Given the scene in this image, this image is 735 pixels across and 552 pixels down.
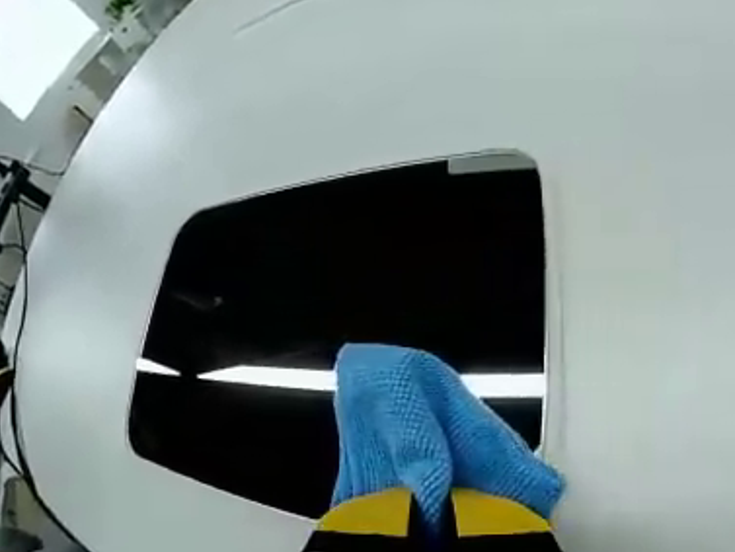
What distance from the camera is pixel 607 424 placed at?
4.35 inches

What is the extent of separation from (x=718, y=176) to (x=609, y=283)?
0.253 feet

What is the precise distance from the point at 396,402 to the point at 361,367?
0.75 inches

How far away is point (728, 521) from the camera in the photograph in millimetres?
75

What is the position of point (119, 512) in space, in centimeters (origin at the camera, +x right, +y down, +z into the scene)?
(-15.9, 14.0, 19.0)

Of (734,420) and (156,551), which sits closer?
(734,420)

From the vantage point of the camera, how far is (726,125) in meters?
0.13

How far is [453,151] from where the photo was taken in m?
0.18

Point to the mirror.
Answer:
(348,320)

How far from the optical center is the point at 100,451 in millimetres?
218

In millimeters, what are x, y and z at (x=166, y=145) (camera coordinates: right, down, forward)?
(-193, -126, 345)

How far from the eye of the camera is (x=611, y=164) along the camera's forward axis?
0.15m

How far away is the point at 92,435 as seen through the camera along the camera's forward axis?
0.23 m

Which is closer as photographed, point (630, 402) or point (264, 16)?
point (630, 402)

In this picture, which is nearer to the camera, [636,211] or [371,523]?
[371,523]

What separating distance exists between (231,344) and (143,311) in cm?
10.3

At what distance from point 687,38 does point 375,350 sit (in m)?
0.25

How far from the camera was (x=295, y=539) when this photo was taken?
139mm

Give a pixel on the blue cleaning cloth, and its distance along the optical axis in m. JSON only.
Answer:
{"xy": [425, 428], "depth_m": 0.106}
